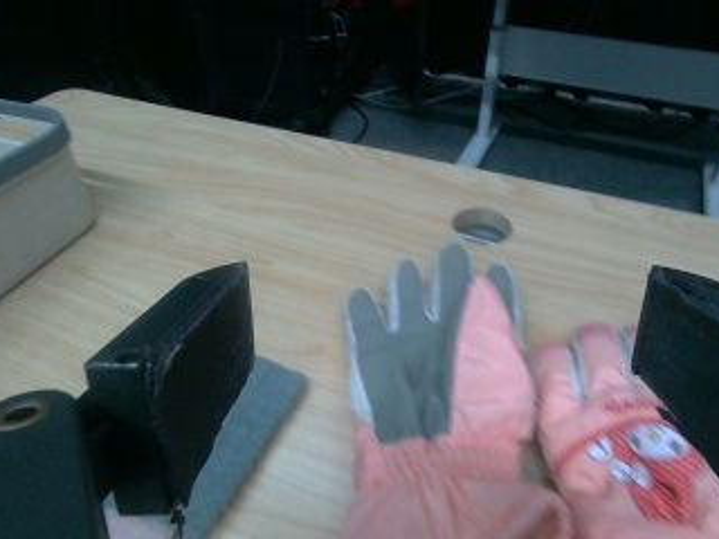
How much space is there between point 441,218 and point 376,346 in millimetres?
170

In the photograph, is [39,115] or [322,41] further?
[322,41]

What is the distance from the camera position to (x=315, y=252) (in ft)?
1.26

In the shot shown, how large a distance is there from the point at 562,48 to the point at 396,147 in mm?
598

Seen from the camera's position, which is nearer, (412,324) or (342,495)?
(342,495)

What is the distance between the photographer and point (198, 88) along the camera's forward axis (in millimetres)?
1668

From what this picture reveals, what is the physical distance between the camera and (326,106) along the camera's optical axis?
5.777 feet

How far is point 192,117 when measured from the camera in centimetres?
55.7

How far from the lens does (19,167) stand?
33.6 centimetres

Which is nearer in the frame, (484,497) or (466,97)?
(484,497)

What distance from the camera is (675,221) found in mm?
397

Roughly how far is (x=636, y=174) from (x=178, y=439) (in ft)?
5.71

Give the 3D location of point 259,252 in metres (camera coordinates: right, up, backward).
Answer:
(-0.077, 0.013, -0.386)

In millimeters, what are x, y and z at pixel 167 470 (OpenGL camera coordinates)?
(-26, -27, -68)

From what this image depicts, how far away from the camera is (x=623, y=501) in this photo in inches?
7.66

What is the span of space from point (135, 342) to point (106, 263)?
1.162 feet

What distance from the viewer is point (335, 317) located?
0.33 meters

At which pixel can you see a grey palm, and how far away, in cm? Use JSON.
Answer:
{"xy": [430, 360], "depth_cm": 25.7}
